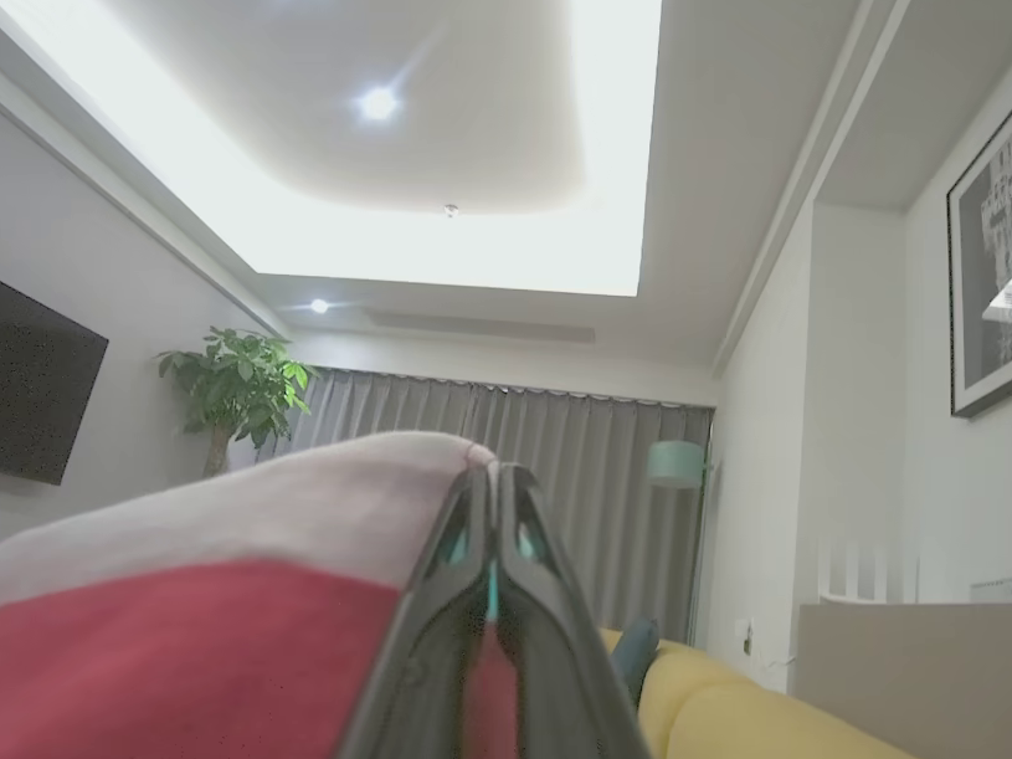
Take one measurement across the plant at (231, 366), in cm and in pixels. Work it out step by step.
Real span ~ 73.0 cm
Opposite edges: (212, 328), (267, 438)
Apparent span = sqrt((267 - 212)**2 + (438 - 328)**2) = 123 px
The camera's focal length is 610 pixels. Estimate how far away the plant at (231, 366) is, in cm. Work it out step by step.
Depth = focal length * real span / apparent span = 610 * 73.0 / 123 = 362.0 cm
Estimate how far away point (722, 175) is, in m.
2.443
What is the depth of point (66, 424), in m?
2.790
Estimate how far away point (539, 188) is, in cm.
268.3
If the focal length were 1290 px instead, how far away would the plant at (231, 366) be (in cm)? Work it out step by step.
Depth = focal length * real span / apparent span = 1290 * 73.0 / 123 = 765.6 cm
